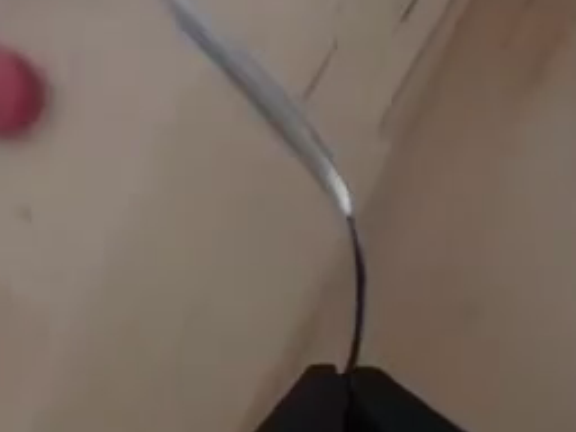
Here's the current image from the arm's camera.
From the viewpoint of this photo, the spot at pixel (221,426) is 14.7 centimetres away.
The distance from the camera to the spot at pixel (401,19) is 15.3 centimetres.
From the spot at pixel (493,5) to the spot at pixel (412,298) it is 6.0 centimetres.
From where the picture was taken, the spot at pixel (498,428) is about 13.5 centimetres away.
